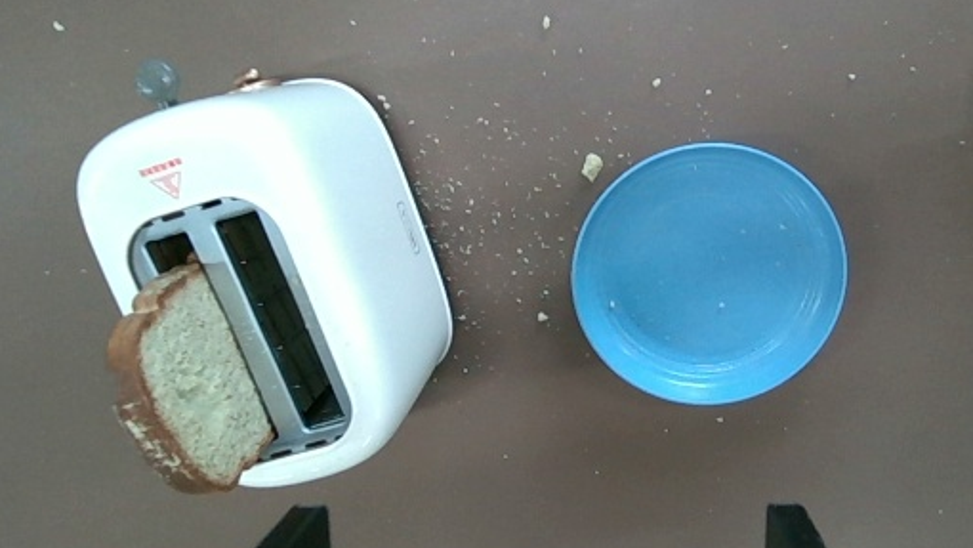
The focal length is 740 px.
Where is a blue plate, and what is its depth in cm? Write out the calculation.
Position in the image: (708, 281)
Edge pixels: (573, 274), (846, 274)
Size in pixels = 846 - 573 = 273 px
Actual size: about 19.6 cm
Depth = focal length * actual size / size in pixels = 740 * 19.6 / 273 = 53.1 cm
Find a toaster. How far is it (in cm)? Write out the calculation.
Position in the image: (271, 184)
Edge pixels: (203, 100), (353, 465)
Size in pixels = sqrt((353 - 203)^2 + (465 - 100)^2) = 395 px
Actual size: about 21.5 cm
Depth = focal length * actual size / size in pixels = 740 * 21.5 / 395 = 40.3 cm
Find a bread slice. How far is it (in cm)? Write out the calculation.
Position in the image: (191, 409)
Edge pixels: (139, 294), (226, 489)
Size in pixels = sqrt((226 - 139)^2 + (489 - 294)^2) = 214 px
Actual size: about 10.6 cm
Depth = focal length * actual size / size in pixels = 740 * 10.6 / 214 = 36.7 cm
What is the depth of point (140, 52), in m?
0.520
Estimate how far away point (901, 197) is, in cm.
53.9
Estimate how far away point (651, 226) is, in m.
0.538
